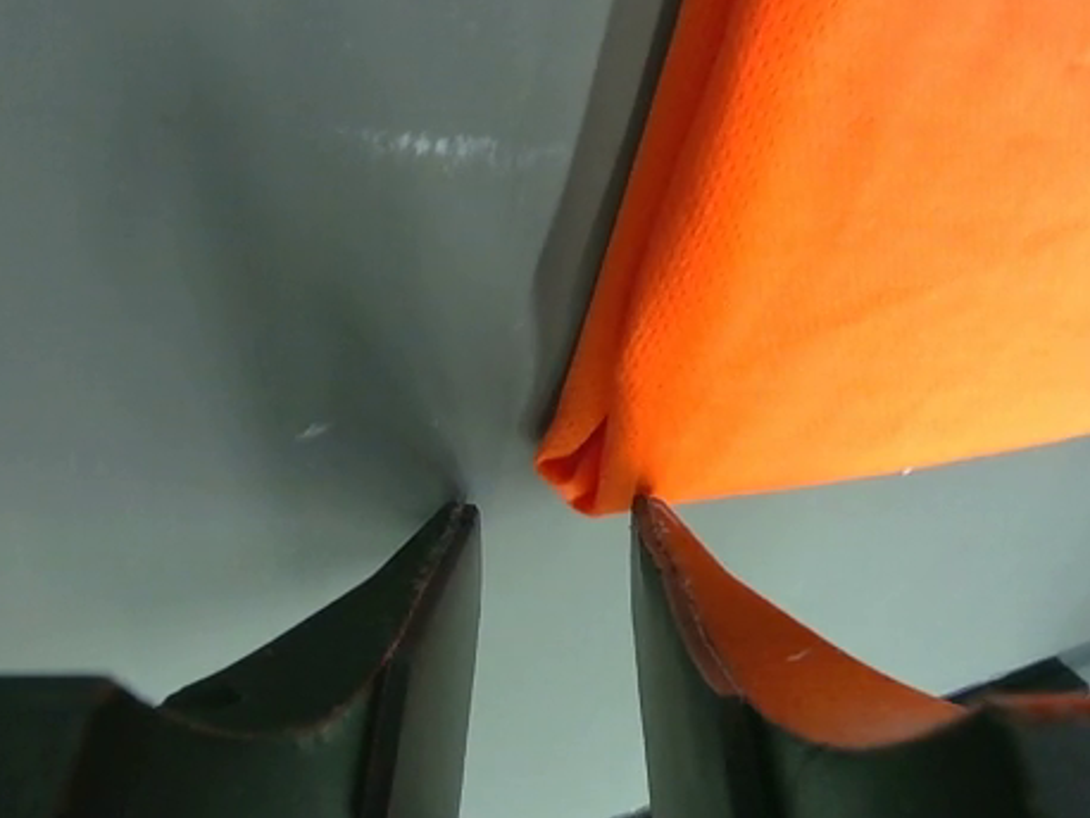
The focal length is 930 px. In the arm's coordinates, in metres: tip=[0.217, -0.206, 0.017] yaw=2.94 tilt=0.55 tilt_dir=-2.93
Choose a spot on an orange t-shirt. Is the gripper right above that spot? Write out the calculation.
Orange t-shirt: pixel (593, 462)
Spot straight below the gripper: (530, 493)
Gap right in the image ≈ 0.007 m
Gap up in the image ≈ 0.010 m
Image right, in the arm's axes = (cos(yaw), sin(yaw)) = (cos(2.94), sin(2.94)) = (-0.980, 0.200)
Image up, in the arm's axes = (-sin(yaw), cos(yaw)) = (-0.200, -0.980)
Move = gap right * image right + gap up * image up = 0.007 * (-0.980, 0.200) + 0.010 * (-0.200, -0.980) = (-0.009, -0.008) m
Target = tip + move = (0.217, -0.206) + (-0.009, -0.008) = (0.208, -0.214) m
Length of the move = sqrt((-0.009)^2 + (-0.008)^2) = 0.012 m
Lined up (within 0.02 m)? 0.012 < 0.02, so yes
